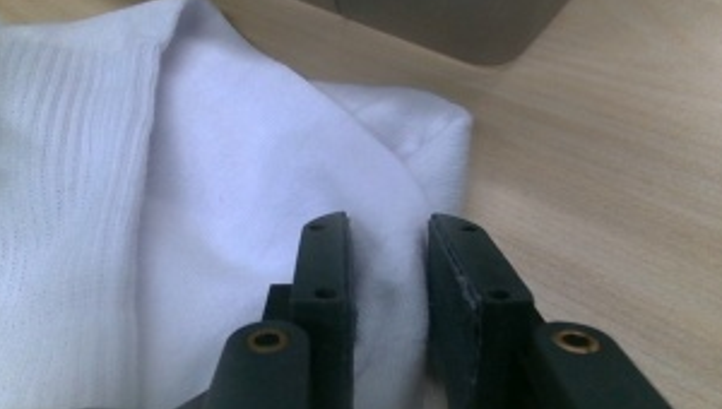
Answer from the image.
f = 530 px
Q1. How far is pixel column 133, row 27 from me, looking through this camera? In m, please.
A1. 0.149

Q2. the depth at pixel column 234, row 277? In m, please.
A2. 0.097

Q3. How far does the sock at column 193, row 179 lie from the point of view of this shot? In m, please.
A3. 0.117

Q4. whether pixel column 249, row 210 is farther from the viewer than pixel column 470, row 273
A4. Yes

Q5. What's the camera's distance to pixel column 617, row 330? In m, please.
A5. 0.106

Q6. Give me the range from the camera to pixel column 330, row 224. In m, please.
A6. 0.090

